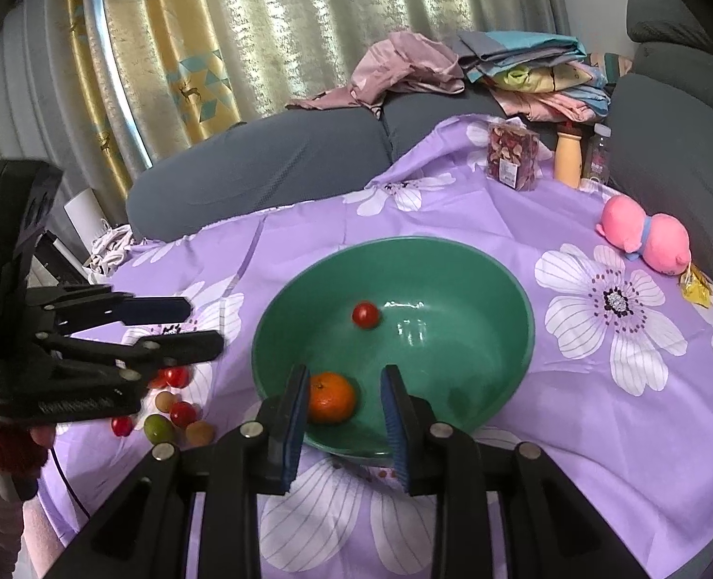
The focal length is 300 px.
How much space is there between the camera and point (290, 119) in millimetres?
605

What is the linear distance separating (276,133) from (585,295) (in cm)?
66.7

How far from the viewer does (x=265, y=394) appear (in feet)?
0.562

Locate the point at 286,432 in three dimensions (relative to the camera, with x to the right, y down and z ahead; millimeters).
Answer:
(-19, 40, 75)

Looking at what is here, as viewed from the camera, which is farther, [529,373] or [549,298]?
[549,298]

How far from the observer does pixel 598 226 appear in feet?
1.159

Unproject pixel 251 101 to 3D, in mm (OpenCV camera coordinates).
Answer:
(-373, -688, 879)

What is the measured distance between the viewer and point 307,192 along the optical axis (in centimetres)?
64.4

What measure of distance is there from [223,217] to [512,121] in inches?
27.29

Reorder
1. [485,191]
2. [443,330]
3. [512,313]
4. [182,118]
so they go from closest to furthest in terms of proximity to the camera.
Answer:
1. [512,313]
2. [443,330]
3. [485,191]
4. [182,118]

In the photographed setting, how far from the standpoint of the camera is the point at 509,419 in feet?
0.637

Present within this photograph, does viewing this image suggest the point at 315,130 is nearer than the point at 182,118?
Yes

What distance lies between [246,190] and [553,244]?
2.091ft

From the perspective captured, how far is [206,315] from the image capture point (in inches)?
13.33

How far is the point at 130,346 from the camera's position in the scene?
105mm

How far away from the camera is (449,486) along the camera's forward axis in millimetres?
54

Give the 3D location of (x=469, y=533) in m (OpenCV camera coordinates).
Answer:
(0.023, 0.047, 0.040)

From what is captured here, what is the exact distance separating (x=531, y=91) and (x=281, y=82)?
82.2 cm

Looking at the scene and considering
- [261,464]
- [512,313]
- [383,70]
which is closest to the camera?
[261,464]

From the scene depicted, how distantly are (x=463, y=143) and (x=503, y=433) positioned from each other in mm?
546

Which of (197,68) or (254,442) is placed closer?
(254,442)

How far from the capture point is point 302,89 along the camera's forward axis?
888mm

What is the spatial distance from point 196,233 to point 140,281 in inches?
7.41
